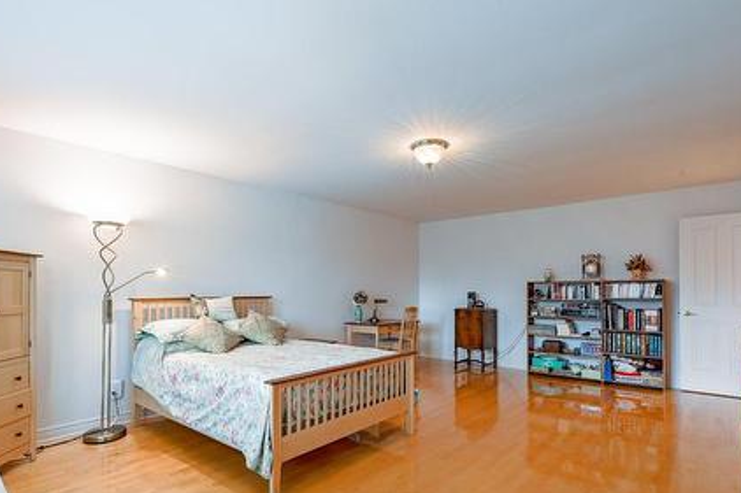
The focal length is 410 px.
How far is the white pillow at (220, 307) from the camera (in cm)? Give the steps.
Endpoints: (206, 308), (235, 308)
Physical size ~ 27.6 cm
Size in pixels = 235 - 206 = 29 px
Depth = focal length * physical size / size in pixels = 410 * 27.6 / 29 = 390.2 cm
